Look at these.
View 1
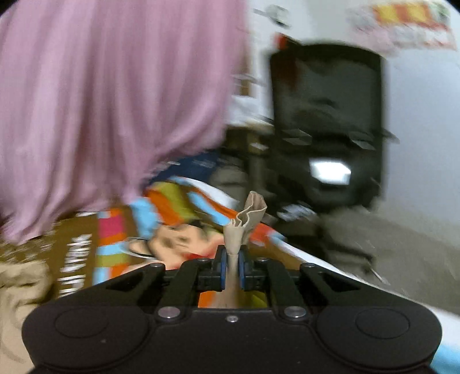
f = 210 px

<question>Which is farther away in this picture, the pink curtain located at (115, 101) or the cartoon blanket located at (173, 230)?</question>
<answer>The pink curtain</answer>
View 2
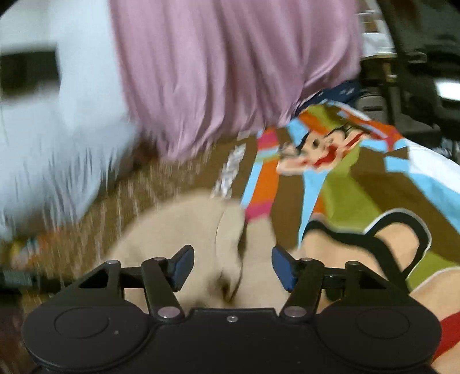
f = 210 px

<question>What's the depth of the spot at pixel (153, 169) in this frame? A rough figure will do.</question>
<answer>101cm</answer>
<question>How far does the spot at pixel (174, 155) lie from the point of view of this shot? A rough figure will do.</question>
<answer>105cm</answer>
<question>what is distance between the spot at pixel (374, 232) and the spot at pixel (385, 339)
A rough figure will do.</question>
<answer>24cm</answer>
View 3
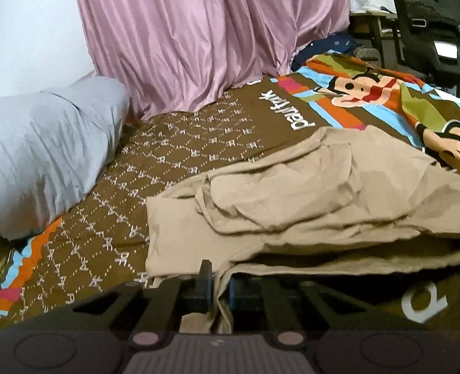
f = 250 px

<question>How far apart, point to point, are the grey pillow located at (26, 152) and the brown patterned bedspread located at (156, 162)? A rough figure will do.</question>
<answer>40cm</answer>
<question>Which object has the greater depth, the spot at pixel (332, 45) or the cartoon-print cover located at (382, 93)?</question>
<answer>The spot at pixel (332, 45)</answer>
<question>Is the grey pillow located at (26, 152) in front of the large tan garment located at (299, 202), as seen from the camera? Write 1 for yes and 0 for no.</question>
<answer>0</answer>
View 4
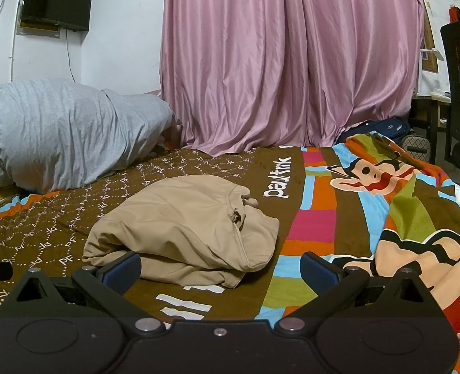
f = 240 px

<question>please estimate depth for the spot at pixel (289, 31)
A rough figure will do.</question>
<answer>114cm</answer>
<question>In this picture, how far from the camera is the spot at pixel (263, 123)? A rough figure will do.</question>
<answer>122cm</answer>
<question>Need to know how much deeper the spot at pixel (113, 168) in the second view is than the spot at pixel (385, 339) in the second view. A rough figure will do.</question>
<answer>89cm</answer>
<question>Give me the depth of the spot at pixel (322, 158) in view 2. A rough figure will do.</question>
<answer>55cm</answer>
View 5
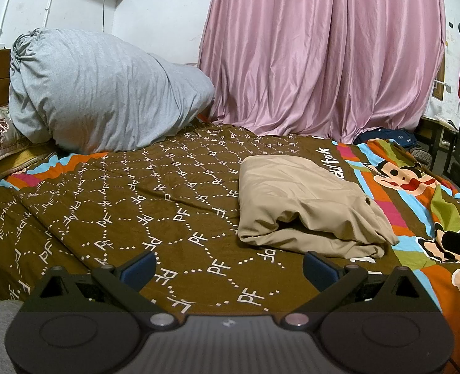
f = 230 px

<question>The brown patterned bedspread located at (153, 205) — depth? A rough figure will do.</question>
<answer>42cm</answer>
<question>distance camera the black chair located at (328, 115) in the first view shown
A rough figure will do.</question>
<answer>62cm</answer>
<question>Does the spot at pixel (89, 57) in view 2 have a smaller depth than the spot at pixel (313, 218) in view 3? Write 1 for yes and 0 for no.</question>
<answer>0</answer>
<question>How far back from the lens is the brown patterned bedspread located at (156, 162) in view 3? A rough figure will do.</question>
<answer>71cm</answer>
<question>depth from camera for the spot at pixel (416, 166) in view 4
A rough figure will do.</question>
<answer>57cm</answer>
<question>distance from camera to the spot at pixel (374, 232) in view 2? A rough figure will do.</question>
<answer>23cm</answer>
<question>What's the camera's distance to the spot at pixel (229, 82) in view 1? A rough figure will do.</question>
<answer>118cm</answer>
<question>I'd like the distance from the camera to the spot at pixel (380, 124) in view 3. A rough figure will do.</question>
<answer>56cm</answer>
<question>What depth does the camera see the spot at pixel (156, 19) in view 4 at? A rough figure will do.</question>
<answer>136cm</answer>
